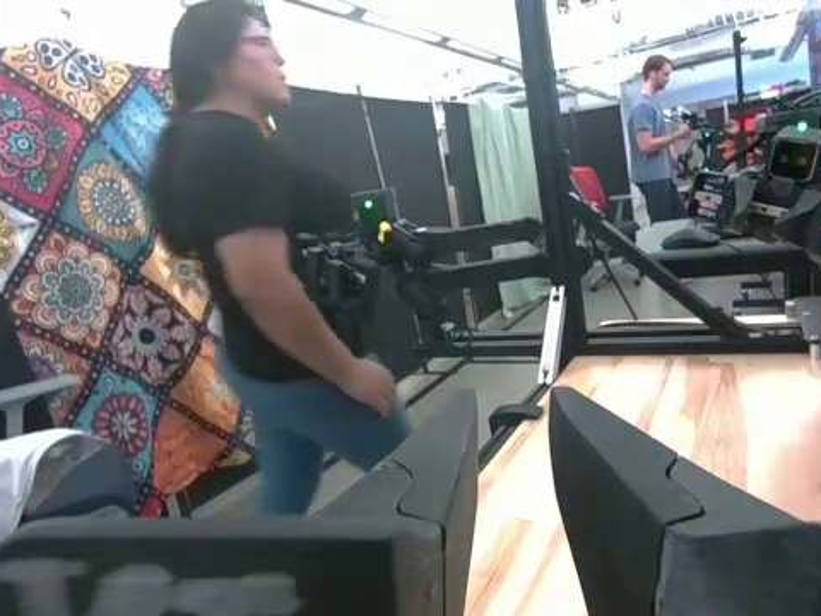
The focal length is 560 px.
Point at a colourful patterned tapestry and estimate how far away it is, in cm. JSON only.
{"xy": [43, 113], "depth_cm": 176.3}
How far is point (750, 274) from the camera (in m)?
1.160
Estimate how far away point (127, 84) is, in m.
1.986
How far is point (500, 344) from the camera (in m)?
0.909
